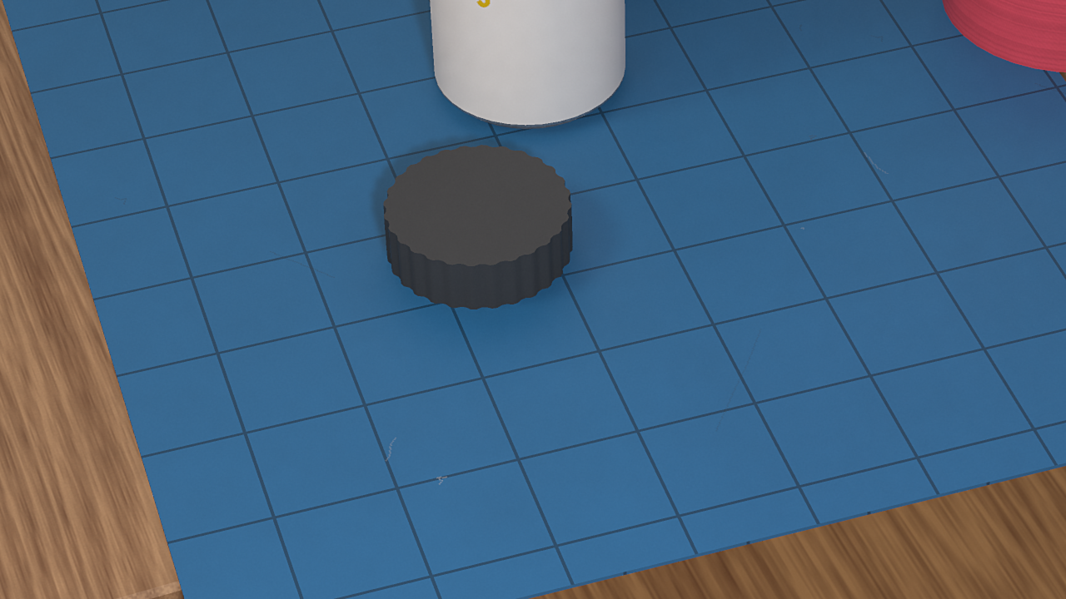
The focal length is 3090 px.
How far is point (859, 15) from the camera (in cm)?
109.3
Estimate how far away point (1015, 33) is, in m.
1.062
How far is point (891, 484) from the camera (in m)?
0.920
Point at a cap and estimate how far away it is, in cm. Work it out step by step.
Pixel: (478, 226)
Edge pixels: (384, 232), (572, 222)
Span in pixels = √((572 - 384)² + (232 - 222)²) = 188 px
True span ≈ 6.0 cm
Distance from the camera = focal length · true span / span in pixels = 3090 · 6.0 / 188 = 98.6 cm
